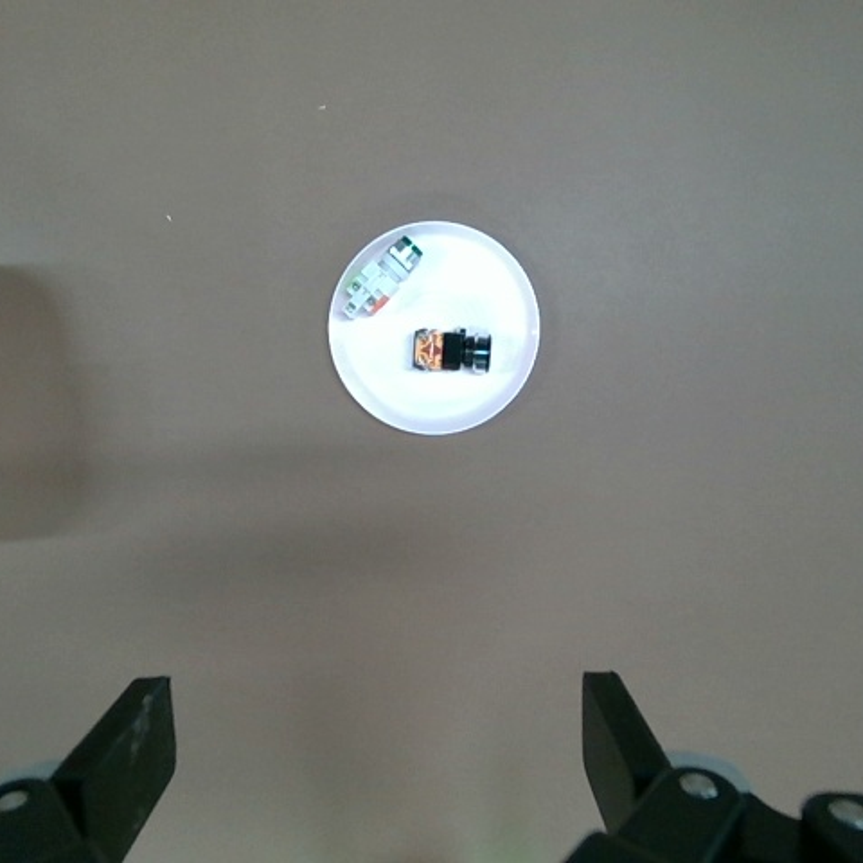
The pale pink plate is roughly 7.3 in across.
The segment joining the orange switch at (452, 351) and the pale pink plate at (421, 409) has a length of 2.4 in.
